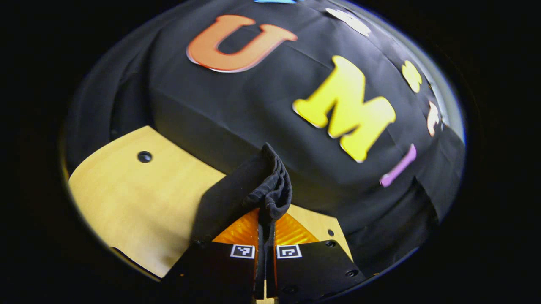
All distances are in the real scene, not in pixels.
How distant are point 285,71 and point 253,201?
1.248ft

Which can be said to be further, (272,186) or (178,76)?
(178,76)

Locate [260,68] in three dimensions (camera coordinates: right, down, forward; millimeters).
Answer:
(-25, -276, 310)

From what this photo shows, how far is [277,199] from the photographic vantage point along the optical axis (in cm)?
12.3

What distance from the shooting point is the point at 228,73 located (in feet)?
1.032

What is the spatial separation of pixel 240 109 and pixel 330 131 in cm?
29.3

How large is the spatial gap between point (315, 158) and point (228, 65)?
44.6 centimetres

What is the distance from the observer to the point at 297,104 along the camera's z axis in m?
0.364

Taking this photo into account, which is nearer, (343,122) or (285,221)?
(285,221)

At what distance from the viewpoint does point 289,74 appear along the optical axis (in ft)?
1.062

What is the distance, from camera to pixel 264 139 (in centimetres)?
42.4

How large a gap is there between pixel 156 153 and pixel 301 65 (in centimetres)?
59.5

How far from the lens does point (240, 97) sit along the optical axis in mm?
359

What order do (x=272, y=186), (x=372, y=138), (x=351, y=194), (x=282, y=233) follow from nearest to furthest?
(x=282, y=233) < (x=272, y=186) < (x=372, y=138) < (x=351, y=194)

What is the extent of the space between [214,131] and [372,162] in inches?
25.38

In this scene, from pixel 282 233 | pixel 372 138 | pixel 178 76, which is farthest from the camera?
pixel 372 138

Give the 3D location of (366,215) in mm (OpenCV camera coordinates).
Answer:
(623, 450, 619)

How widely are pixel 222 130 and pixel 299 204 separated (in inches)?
19.28

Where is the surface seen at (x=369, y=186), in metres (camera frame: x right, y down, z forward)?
(0.503, 0.185, 0.526)

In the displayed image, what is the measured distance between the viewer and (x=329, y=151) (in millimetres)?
437

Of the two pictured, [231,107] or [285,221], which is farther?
[231,107]

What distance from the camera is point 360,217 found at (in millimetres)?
640

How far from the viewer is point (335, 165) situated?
18.41 inches
